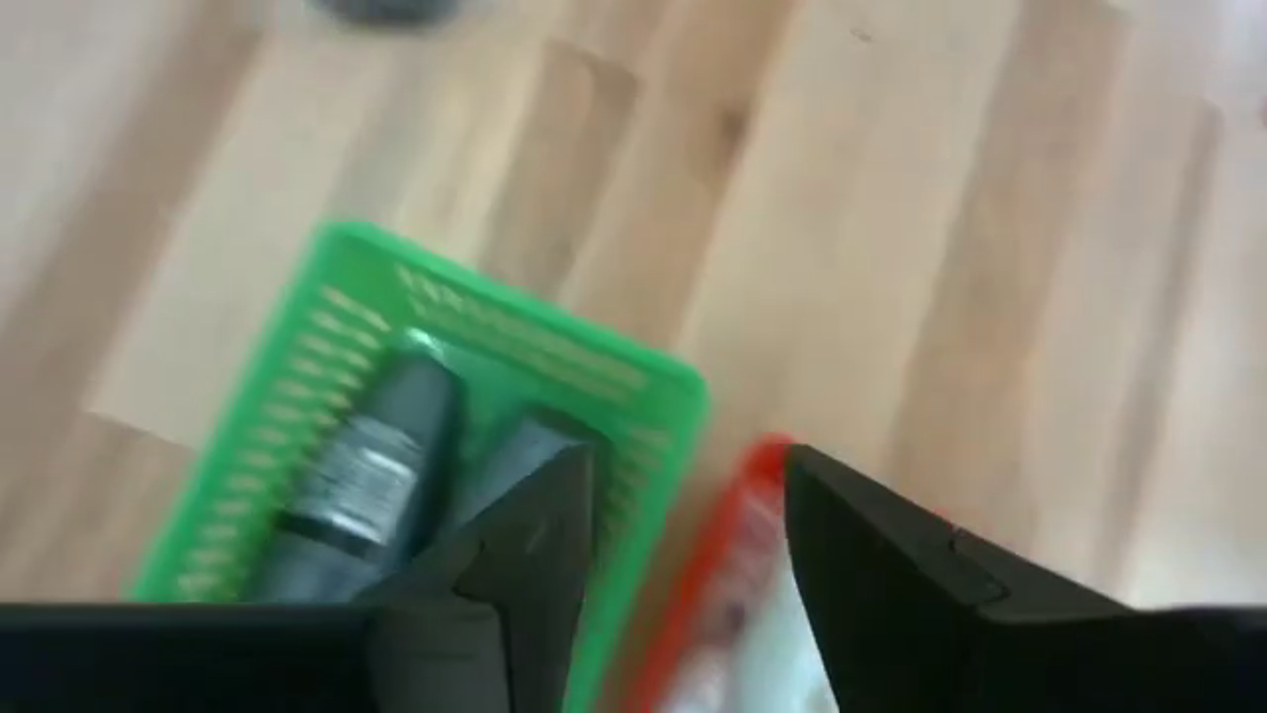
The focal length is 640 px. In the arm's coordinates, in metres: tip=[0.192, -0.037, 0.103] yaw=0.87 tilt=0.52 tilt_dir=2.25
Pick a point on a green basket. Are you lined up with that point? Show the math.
Green basket: at (592, 367)
Spot straight below the gripper: (648, 471)
Error right in the picture ≈ -0.015 m
Error up in the picture ≈ 0.030 m
Picture right, in the arm's axes = (cos(yaw), sin(yaw)) = (cos(0.87), sin(0.87)) = (0.645, 0.764)
Picture up, in the arm's axes = (-sin(yaw), cos(yaw)) = (-0.764, 0.645)
Move = error right * picture right + error up * picture up = -0.015 * (0.645, 0.764) + 0.030 * (-0.764, 0.645) = (-0.033, 0.008) m
New position = tip + move = (0.192, -0.037) + (-0.033, 0.008) = (0.159, -0.029) m
Length of the move = sqrt((-0.033)^2 + 0.008^2) = 0.034 m
Lined up (within 0.02 m)? 0.034 >= 0.02, so no
